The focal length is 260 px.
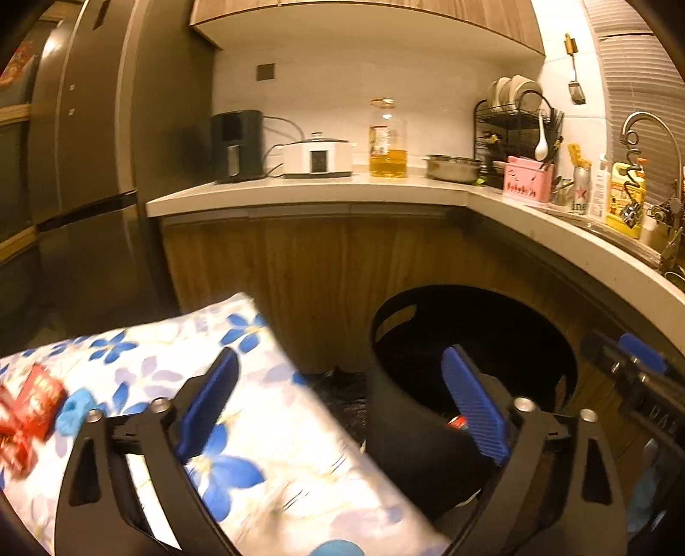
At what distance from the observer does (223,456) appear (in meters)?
0.179

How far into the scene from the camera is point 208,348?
32.6cm

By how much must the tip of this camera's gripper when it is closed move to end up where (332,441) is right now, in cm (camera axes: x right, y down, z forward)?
(-0.7, 11.6, 8.4)

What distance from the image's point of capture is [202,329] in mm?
365

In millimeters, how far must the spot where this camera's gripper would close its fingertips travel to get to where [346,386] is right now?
770

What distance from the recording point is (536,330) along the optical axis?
0.251m

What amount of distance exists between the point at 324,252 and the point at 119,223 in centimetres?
63.1

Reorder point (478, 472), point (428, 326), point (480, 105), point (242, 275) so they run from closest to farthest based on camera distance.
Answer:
1. point (478, 472)
2. point (428, 326)
3. point (242, 275)
4. point (480, 105)

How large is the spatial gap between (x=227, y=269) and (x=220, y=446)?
2.157ft

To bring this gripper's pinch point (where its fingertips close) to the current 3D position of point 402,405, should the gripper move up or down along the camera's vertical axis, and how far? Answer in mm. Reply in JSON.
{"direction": "down", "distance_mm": 53}

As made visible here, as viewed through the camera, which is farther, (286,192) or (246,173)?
(246,173)

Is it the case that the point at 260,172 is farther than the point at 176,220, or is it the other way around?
the point at 260,172

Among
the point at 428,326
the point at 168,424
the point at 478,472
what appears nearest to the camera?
the point at 168,424

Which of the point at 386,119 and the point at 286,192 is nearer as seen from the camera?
the point at 286,192

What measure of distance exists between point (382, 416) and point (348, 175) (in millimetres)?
910

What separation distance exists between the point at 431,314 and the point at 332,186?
46.6cm

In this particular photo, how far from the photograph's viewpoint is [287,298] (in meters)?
0.821

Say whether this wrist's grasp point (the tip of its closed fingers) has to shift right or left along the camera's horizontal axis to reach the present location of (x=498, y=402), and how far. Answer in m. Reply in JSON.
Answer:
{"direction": "right", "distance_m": 0.053}

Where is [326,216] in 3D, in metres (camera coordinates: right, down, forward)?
(-0.040, -0.177, 0.717)

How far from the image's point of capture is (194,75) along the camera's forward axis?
0.728m

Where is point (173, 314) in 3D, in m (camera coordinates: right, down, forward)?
(-0.597, 0.124, 0.802)

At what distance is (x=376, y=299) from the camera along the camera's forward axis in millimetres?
839

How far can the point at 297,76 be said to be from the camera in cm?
95.7

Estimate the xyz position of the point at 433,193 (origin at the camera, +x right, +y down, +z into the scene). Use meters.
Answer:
(0.257, -0.242, 0.677)

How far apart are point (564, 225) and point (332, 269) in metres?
0.618

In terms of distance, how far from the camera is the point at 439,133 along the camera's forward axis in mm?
1097

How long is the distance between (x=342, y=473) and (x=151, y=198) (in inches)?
35.00
